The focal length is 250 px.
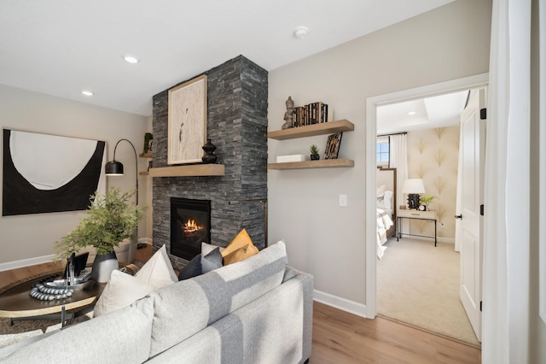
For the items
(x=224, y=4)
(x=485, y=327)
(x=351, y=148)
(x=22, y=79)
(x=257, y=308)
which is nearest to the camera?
(x=257, y=308)

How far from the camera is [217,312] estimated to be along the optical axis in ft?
3.68

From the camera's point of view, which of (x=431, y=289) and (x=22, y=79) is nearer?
(x=431, y=289)

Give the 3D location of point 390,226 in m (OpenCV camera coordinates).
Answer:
(2.44, 0.93, 5.18)

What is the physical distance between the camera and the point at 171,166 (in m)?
3.81

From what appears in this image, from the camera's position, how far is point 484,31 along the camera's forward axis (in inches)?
74.3

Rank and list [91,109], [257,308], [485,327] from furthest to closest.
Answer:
[91,109] > [485,327] > [257,308]

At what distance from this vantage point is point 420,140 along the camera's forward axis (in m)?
5.66

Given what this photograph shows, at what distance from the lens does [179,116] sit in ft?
11.8

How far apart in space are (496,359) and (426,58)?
2.18 m

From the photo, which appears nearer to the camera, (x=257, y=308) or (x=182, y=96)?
(x=257, y=308)

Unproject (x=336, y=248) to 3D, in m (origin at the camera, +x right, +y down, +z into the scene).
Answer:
(0.66, 0.69, 2.61)

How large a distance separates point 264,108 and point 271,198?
115 cm

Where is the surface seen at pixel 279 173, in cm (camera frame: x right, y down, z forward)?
(8, -10, 308)

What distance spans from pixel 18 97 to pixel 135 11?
123 inches

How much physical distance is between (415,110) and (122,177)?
18.5 feet

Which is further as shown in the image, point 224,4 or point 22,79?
point 22,79

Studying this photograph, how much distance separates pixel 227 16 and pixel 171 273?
212cm

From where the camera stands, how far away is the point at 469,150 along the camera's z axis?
2.42 meters

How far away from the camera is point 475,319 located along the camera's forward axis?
2082mm

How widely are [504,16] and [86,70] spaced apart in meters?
4.17

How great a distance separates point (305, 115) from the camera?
2697 mm

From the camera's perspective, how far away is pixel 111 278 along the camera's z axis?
113cm
